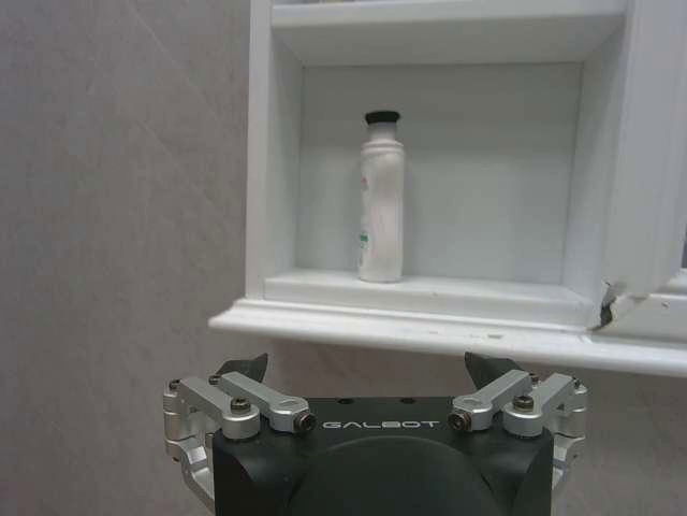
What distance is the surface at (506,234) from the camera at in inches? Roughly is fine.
Around 16 in
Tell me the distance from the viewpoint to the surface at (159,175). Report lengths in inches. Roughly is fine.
Around 18 in
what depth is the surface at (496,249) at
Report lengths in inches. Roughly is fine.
Around 16 in
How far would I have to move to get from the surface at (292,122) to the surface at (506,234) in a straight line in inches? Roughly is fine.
Around 9 in
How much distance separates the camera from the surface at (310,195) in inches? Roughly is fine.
Around 17 in
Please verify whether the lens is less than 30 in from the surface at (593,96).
Yes
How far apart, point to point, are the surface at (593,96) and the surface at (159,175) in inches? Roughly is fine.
Around 17 in
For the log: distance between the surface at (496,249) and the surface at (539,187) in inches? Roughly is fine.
Around 3 in
